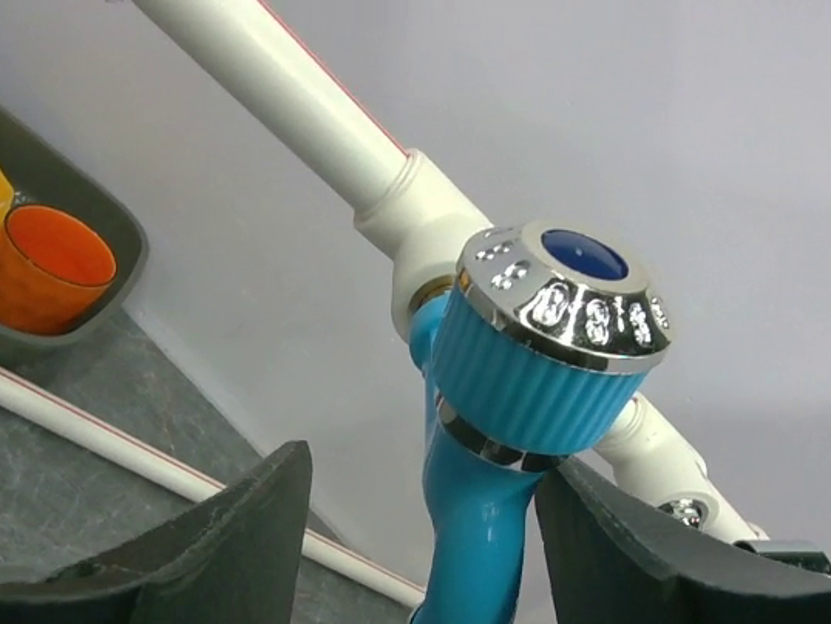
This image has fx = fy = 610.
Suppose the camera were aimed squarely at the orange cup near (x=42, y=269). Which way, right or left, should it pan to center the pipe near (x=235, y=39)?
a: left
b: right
b
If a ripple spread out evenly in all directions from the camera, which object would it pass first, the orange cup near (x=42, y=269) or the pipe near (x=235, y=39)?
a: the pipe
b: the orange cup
a
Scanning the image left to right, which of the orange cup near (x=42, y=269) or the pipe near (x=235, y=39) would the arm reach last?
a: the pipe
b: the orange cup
a
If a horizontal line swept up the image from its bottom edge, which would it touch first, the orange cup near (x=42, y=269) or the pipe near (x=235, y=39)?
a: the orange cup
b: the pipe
a
